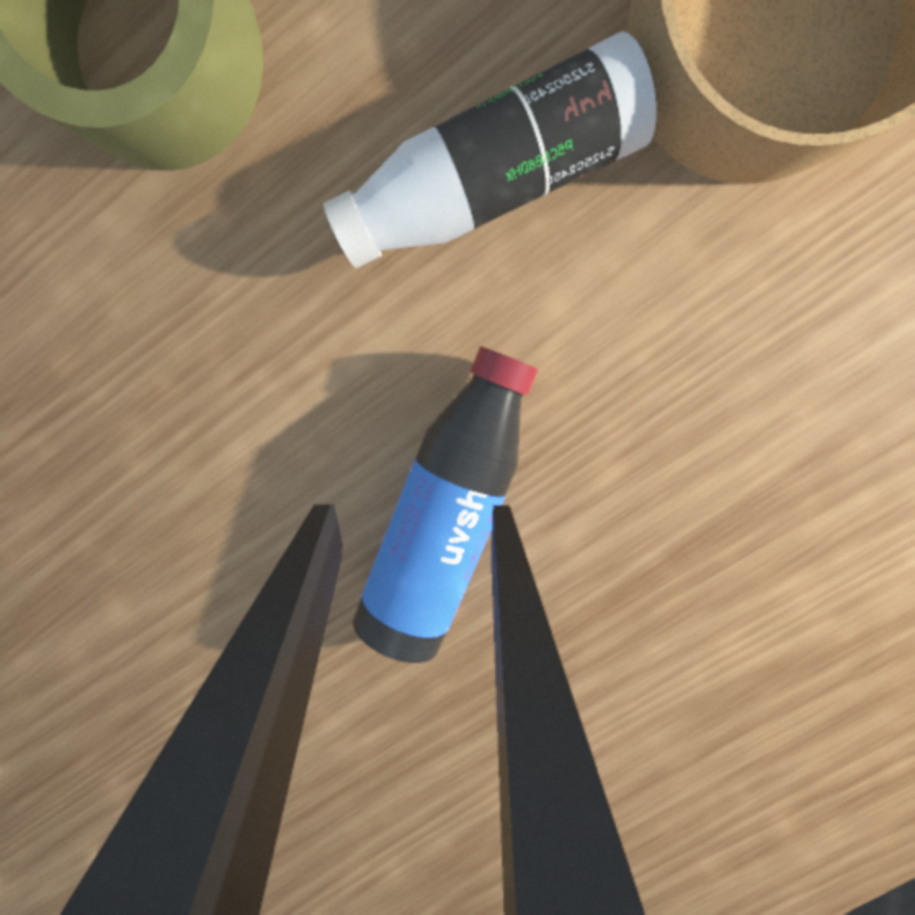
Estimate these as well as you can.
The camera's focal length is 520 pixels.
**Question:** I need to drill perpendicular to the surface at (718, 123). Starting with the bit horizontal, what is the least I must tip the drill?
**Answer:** around 0 deg

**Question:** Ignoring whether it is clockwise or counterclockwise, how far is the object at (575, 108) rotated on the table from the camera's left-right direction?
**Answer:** around 24 deg

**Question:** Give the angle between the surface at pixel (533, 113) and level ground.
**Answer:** around 7 deg

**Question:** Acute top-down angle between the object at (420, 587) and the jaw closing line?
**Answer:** around 68 deg

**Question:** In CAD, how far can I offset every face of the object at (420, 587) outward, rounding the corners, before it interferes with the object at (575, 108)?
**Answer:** around 5.0 cm

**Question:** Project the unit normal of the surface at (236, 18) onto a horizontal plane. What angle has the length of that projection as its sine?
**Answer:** around 90 deg

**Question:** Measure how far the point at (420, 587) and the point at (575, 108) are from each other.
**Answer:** around 21.2 cm

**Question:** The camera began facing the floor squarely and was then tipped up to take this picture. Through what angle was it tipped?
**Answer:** around 10 deg

